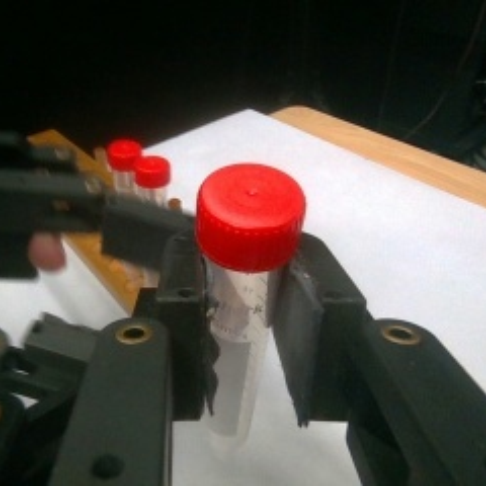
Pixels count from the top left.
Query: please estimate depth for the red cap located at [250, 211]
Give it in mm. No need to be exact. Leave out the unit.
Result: 66
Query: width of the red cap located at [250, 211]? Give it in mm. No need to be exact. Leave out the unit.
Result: 16
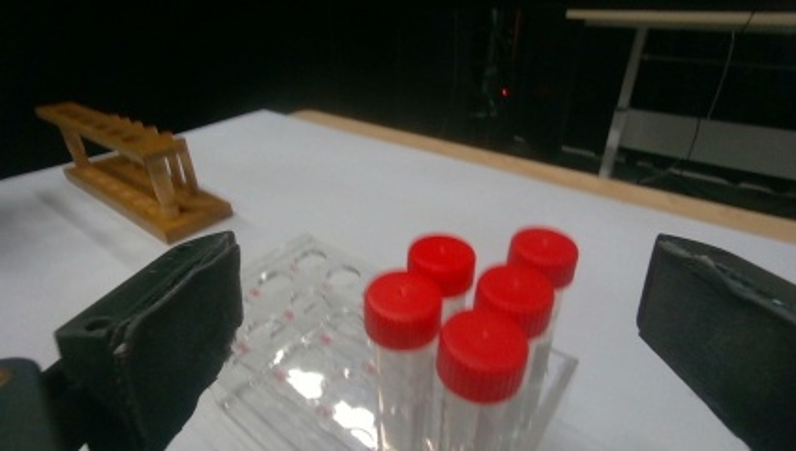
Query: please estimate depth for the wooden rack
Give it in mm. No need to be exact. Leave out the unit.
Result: 341
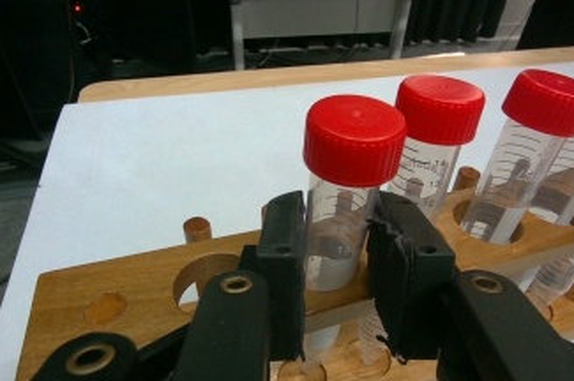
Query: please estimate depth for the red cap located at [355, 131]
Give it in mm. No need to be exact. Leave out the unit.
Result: 65
